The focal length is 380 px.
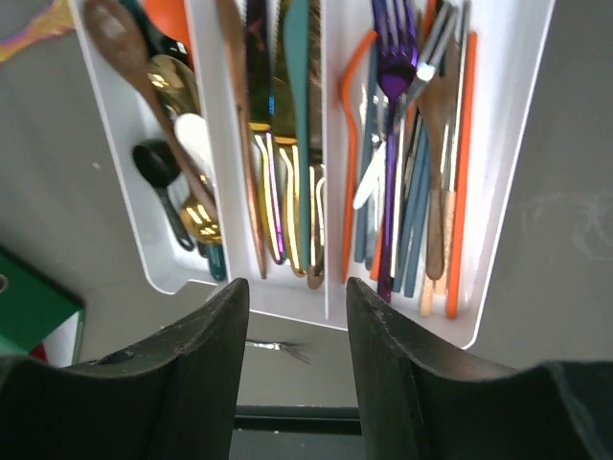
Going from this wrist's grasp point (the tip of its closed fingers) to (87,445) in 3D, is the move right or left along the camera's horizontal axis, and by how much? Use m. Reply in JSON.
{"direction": "left", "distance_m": 0.022}

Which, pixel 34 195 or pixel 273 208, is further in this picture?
pixel 34 195

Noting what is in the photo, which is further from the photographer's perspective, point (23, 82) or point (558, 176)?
point (23, 82)

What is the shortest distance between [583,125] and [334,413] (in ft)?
1.079

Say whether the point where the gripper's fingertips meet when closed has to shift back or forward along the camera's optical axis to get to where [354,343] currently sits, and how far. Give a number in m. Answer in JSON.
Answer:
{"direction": "back", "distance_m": 0.023}

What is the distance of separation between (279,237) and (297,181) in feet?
0.164

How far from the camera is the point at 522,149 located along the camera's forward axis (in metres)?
0.219

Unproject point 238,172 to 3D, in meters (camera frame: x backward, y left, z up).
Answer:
(-0.281, 0.051, 0.046)

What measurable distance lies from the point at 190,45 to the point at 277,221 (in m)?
0.132

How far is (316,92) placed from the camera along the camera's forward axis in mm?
236

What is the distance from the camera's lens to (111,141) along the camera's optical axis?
27.0cm

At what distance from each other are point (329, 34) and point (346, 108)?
4.3 cm

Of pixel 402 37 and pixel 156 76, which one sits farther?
pixel 156 76

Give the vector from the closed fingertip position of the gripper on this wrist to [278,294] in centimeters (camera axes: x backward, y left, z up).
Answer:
(-16.6, 2.0, -3.1)

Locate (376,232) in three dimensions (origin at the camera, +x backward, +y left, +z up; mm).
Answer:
(-269, -50, 1)

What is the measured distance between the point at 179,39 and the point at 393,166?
15.2 cm

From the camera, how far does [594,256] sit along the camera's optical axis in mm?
233

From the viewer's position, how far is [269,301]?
1.021 ft

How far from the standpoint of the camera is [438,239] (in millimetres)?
246

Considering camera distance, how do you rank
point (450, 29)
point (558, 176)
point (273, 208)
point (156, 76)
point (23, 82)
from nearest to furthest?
point (450, 29), point (558, 176), point (156, 76), point (273, 208), point (23, 82)

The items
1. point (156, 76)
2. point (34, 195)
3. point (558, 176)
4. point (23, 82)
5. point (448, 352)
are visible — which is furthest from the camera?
point (34, 195)

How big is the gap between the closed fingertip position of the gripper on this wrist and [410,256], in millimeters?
140

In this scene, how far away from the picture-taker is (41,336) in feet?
1.286

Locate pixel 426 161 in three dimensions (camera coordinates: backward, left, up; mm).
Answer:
(-232, -75, 44)

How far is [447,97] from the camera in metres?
0.209

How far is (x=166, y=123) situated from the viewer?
25.8 centimetres

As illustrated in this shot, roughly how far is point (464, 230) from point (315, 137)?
115 mm
